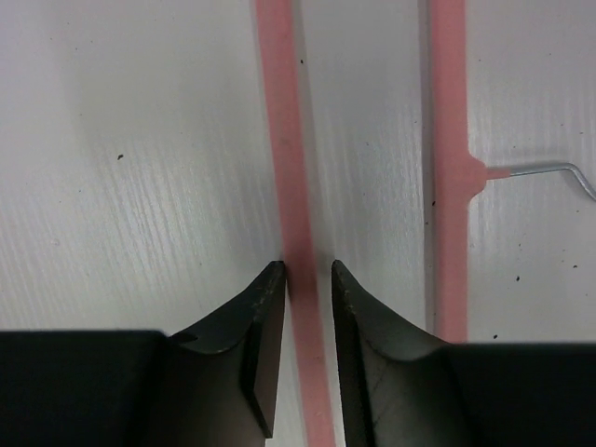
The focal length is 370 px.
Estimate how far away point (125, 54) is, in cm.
13.6
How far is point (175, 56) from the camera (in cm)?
13.5
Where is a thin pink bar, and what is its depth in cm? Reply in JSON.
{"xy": [274, 13], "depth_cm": 12.9}
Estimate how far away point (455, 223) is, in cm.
14.3
